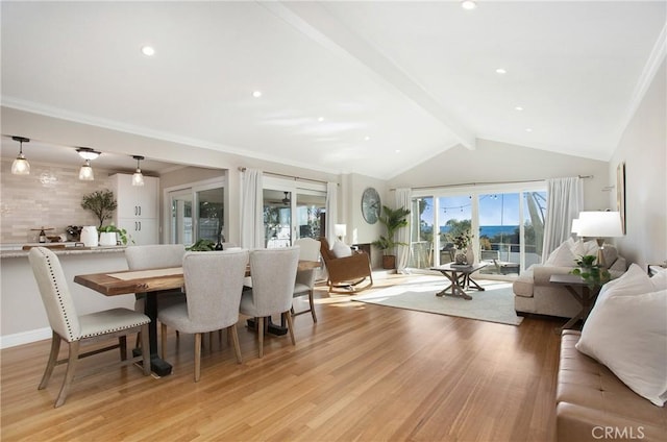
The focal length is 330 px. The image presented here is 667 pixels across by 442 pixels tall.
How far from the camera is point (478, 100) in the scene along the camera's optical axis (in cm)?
480

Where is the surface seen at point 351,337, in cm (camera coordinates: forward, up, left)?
(359, -125, -20)

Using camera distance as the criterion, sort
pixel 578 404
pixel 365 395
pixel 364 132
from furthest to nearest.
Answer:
pixel 364 132
pixel 365 395
pixel 578 404

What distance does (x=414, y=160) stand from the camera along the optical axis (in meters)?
8.30

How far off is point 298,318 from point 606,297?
3.26 metres

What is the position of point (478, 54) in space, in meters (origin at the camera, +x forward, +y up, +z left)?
(3.31, 1.66, -1.45)

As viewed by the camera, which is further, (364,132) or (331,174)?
(331,174)

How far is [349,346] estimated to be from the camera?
3.31 meters

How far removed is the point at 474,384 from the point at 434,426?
71 cm

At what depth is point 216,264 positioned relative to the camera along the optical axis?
2623 millimetres

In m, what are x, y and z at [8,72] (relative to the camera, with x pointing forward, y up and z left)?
(2.99, 1.33, 2.92)

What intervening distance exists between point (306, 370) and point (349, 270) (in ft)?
10.6

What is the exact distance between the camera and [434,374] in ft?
8.78

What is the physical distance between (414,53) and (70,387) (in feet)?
13.9

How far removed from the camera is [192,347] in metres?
3.30

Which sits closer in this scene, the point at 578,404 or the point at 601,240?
the point at 578,404

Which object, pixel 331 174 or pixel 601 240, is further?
pixel 331 174

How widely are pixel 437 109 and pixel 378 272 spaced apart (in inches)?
170

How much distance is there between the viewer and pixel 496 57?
3.31 m

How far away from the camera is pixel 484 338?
11.6ft

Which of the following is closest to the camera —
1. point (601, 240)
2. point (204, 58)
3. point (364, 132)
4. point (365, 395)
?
point (365, 395)

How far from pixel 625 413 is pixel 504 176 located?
6.63 m

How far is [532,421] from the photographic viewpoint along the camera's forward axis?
2.01 m
